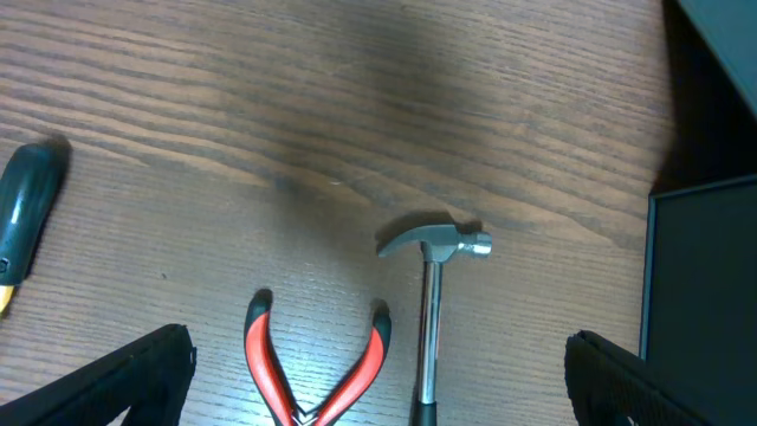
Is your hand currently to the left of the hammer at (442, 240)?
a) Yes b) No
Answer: a) Yes
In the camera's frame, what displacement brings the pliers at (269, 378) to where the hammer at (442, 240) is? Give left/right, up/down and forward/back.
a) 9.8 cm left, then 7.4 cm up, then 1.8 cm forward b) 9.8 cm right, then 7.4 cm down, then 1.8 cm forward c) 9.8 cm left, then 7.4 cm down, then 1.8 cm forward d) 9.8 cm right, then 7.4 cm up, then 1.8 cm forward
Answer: d) 9.8 cm right, then 7.4 cm up, then 1.8 cm forward
